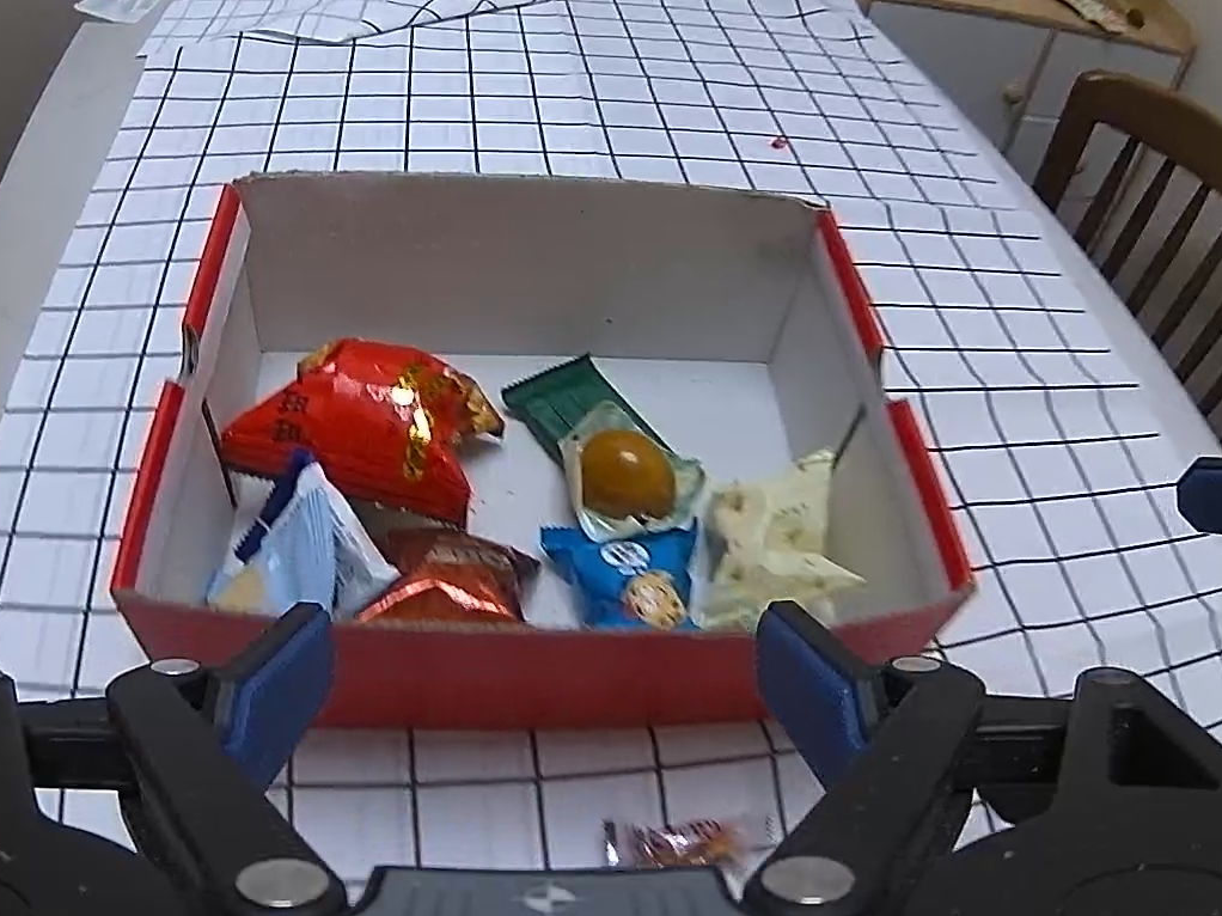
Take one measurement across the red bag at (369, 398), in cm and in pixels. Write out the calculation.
Actual span ≈ 6.5 cm
Opposite edges: (345, 494), (383, 343)
Span in pixels = √((383 - 345)² + (494 - 343)²) = 156 px
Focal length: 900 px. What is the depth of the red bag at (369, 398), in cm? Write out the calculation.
Distance = focal length · actual span / span in pixels = 900 · 6.5 / 156 = 37.5 cm
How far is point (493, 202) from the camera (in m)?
0.403
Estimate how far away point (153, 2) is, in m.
0.734
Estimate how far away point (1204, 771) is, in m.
0.065
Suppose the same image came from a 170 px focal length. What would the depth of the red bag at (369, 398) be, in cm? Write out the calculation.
Distance = focal length · actual span / span in pixels = 170 · 6.5 / 156 = 7.1 cm
